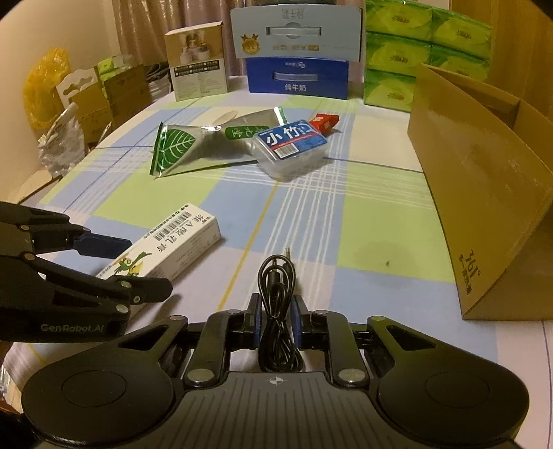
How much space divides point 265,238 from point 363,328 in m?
0.15

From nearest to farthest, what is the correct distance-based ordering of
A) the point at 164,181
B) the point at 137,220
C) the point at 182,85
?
the point at 137,220 < the point at 164,181 < the point at 182,85

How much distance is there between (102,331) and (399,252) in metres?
0.22

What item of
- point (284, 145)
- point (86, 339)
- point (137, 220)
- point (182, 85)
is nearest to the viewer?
point (86, 339)

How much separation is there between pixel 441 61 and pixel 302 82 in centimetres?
30.1

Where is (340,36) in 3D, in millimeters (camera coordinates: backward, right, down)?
(-380, 128, -398)

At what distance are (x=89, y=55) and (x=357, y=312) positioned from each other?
2205 millimetres

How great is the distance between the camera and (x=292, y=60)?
45.0 centimetres

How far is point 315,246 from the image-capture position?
0.22m

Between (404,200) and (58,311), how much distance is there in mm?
305

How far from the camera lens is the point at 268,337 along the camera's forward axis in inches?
4.90

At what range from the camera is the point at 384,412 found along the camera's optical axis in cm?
4.3

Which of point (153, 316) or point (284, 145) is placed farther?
point (284, 145)

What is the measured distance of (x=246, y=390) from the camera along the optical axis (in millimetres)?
52

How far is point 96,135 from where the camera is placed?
963 mm

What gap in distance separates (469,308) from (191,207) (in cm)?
24.4

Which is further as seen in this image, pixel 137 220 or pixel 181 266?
pixel 137 220

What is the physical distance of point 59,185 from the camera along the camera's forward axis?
0.33 m

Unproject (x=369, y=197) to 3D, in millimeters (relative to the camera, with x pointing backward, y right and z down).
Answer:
(-262, 100, -45)

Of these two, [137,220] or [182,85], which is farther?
[182,85]

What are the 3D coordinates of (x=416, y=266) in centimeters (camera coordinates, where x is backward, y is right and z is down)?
(-19.7, 12.0, 2.3)

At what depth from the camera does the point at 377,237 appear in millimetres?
222

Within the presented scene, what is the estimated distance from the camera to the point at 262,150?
0.28 m
